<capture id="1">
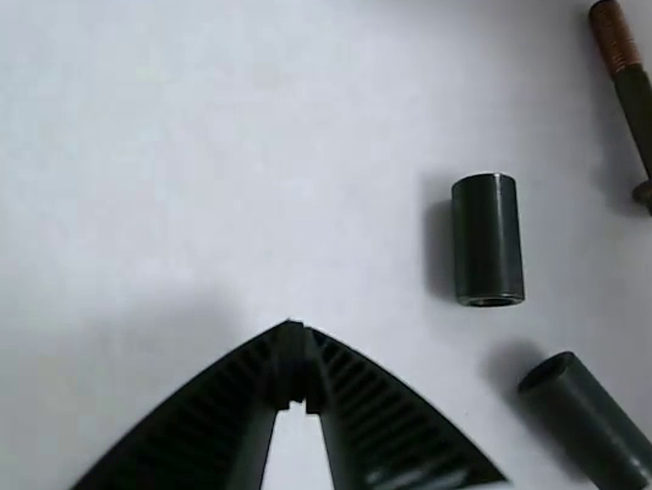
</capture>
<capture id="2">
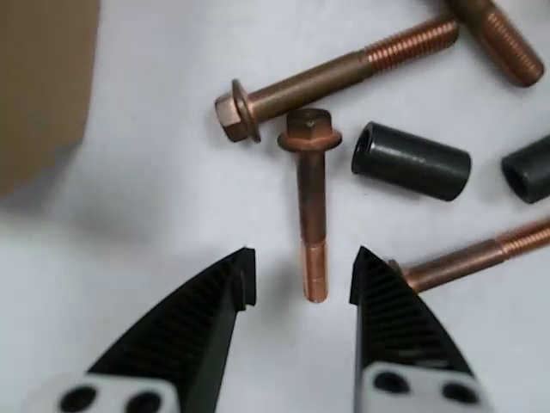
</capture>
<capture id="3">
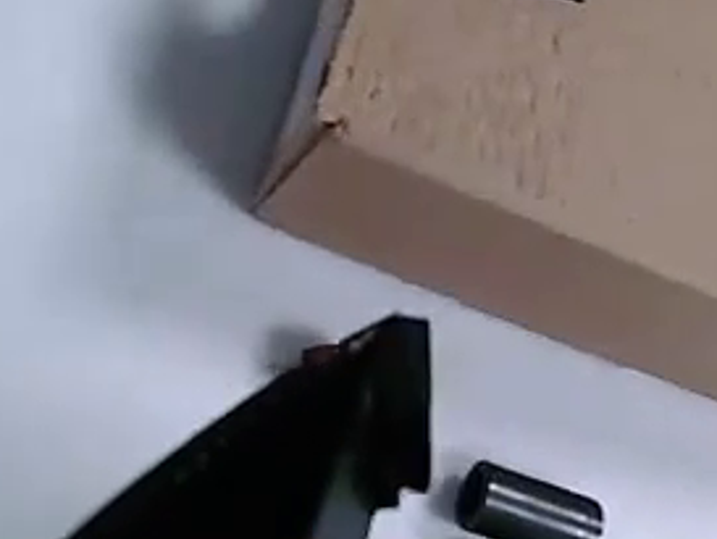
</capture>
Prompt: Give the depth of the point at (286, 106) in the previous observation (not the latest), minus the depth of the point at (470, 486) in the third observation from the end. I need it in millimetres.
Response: 43

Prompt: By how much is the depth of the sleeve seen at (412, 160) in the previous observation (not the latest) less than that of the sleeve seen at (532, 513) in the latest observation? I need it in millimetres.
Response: 176

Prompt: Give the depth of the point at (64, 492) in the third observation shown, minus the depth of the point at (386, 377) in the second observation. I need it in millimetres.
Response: 200

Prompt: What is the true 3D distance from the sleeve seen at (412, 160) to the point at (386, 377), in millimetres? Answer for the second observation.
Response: 68

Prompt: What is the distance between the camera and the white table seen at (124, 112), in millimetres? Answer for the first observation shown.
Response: 164

